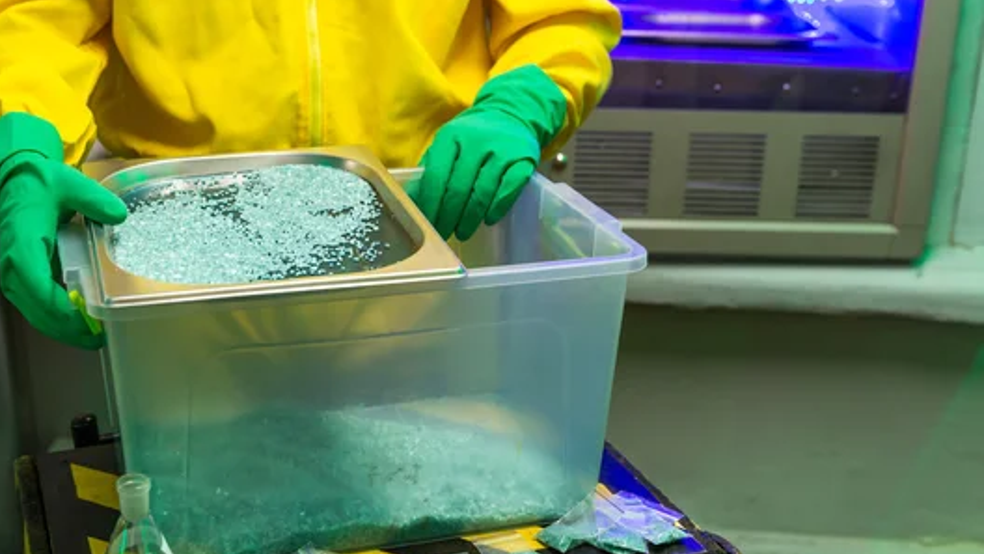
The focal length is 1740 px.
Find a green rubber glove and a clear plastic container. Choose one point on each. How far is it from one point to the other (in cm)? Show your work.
Green rubber glove: at (36, 219), depth ≈ 131.7 cm
Clear plastic container: at (375, 396), depth ≈ 129.0 cm
Gap in the image plane ≈ 29.0 cm
Depth gap = 131.7 − 129.0 = 2.7 cm
Total distance = √(gap in the image plane² + depth gap²) = √(29.0² + 2.7²) = 29.1 cm
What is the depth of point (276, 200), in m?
1.406
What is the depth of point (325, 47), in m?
1.538
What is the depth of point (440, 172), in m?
1.436
